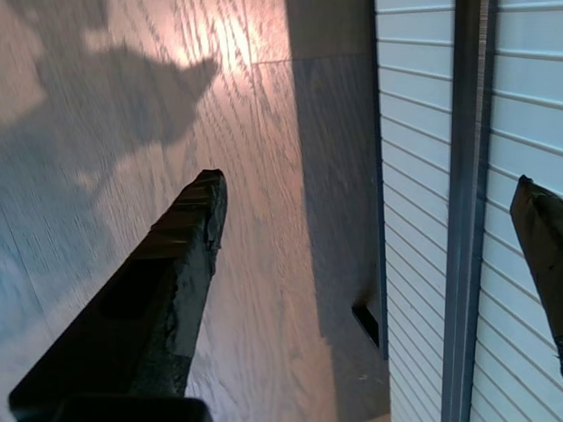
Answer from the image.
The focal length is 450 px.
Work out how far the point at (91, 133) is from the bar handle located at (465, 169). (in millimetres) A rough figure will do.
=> Roughly 357 mm.
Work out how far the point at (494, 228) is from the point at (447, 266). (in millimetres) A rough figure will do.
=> Roughly 49 mm.
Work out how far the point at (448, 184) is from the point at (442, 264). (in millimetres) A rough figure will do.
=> Roughly 68 mm.
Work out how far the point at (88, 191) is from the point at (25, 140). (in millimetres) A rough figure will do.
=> Roughly 70 mm.
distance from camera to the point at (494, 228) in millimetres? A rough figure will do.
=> Roughly 259 mm.
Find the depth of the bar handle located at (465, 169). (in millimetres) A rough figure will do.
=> Roughly 257 mm.
